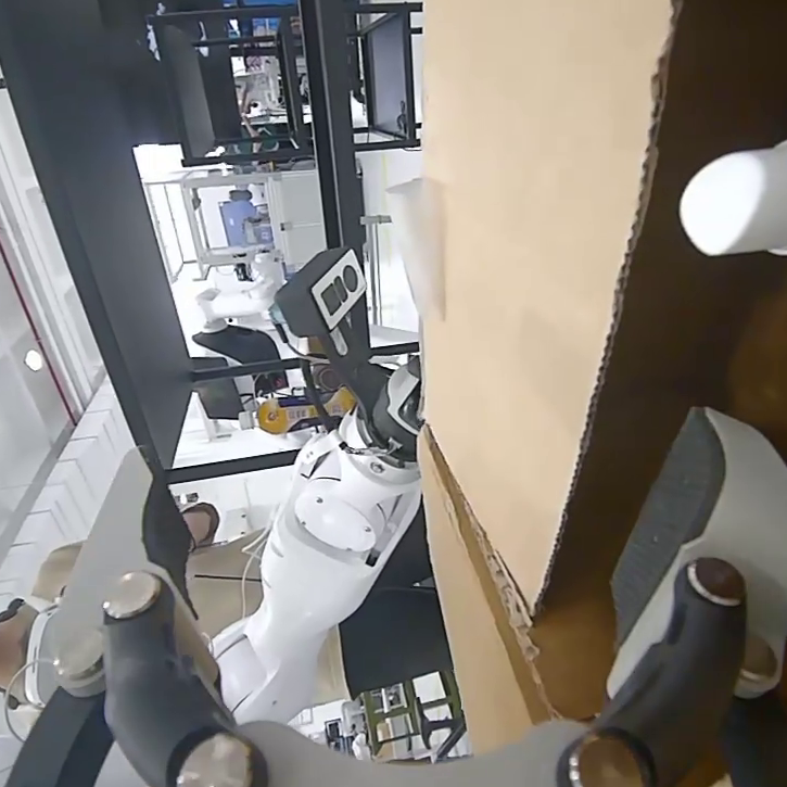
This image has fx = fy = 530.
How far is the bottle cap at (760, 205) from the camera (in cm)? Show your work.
Physical size ≈ 1.5 cm
Endpoints: (749, 151), (770, 249)
Size in the image = √((770 - 749)² + (249 - 151)²) = 100 px
Depth = focal length × physical size / size in the image = 530 × 1.5 / 100 = 8.0 cm
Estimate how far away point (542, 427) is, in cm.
14.3
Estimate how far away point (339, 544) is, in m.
0.437
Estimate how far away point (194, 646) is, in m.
0.079
